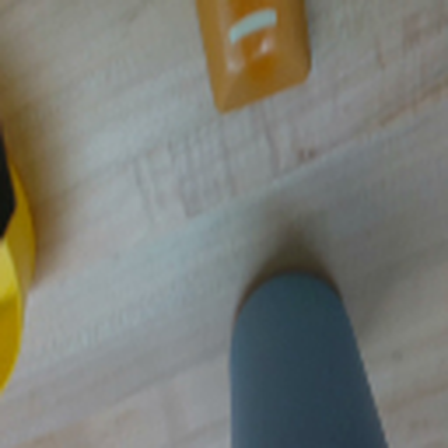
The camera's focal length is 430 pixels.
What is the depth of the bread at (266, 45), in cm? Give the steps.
Actual size ≈ 4.4 cm
Opposite edges: (209, 56), (305, 38)
Size in the image = √((305 − 209)² + (56 − 38)²) = 98 px
Distance from the camera = focal length × actual size ÷ size in the image = 430 × 4.4 ÷ 98 = 19.3 cm
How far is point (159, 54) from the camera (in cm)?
21.7
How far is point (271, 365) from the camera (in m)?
0.21
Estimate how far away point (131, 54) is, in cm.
21.7
